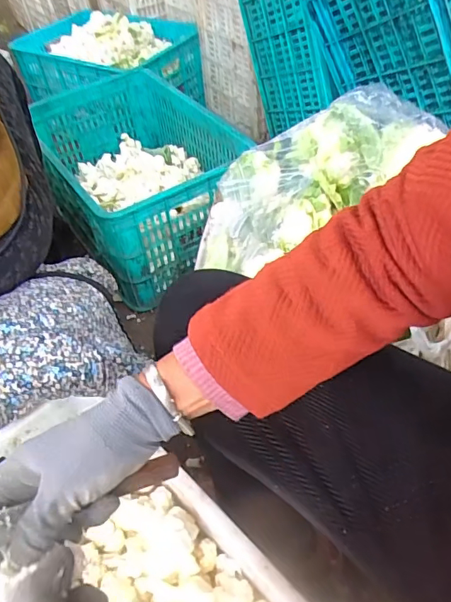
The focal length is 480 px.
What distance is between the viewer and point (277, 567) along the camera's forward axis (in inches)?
17.88

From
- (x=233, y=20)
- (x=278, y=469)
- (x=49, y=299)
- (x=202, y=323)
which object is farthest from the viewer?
(x=233, y=20)

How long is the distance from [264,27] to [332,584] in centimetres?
113.6

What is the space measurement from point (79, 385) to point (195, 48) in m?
1.377

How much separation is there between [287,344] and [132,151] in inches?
45.66

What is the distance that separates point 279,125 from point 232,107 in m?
0.367

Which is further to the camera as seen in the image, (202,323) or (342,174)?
(342,174)

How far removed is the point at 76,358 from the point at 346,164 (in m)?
0.516

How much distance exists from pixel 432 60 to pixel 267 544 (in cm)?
72.2

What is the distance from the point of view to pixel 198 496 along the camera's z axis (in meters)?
0.513

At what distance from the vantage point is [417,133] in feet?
2.373

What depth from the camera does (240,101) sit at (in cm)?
148.5

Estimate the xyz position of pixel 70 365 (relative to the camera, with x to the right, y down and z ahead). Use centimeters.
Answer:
(-16.7, 6.9, 51.9)

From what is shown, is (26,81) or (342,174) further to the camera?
(26,81)

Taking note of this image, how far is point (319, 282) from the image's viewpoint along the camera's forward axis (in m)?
0.312

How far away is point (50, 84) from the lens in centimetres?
163.5

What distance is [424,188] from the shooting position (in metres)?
0.266

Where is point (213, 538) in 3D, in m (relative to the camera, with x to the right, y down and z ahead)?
(-0.013, 0.259, 0.526)

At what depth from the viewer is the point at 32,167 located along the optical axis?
2.385 ft

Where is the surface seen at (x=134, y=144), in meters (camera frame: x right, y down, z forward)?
(-0.255, -0.438, 1.360)

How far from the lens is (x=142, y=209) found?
2.978 ft

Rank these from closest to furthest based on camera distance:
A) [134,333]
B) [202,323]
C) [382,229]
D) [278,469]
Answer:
[382,229] → [202,323] → [278,469] → [134,333]

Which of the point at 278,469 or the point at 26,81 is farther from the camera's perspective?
the point at 26,81
